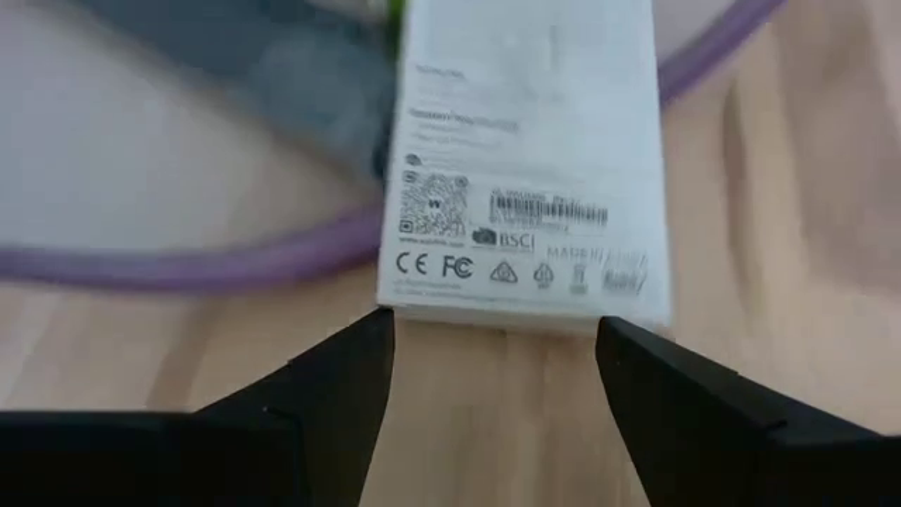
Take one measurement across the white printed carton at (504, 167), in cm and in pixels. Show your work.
Real size ~ 7.4 cm
Endpoints: (387, 167), (663, 167)
Size in the image = 663 - 387 = 276 px
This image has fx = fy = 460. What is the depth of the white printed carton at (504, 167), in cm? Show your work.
Depth = focal length * real size / size in the image = 460 * 7.4 / 276 = 12.3 cm
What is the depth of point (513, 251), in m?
0.11
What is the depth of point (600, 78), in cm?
12.9
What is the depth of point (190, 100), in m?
0.16
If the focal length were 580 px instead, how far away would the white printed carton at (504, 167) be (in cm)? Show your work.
Depth = focal length * real size / size in the image = 580 * 7.4 / 276 = 15.6 cm
